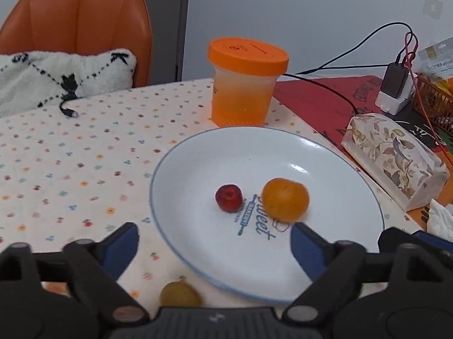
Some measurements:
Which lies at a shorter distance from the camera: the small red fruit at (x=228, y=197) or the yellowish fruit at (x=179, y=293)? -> The yellowish fruit is in front.
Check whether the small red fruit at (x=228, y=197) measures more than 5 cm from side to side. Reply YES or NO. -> NO
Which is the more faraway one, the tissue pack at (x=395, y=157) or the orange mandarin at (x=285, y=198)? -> The more distant is the tissue pack.
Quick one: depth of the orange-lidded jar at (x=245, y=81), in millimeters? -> I'd say 337 mm.
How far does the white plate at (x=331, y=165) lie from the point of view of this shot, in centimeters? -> Roughly 29.2 cm.
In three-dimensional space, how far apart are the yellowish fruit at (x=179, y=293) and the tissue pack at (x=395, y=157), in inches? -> Roughly 10.7 in.
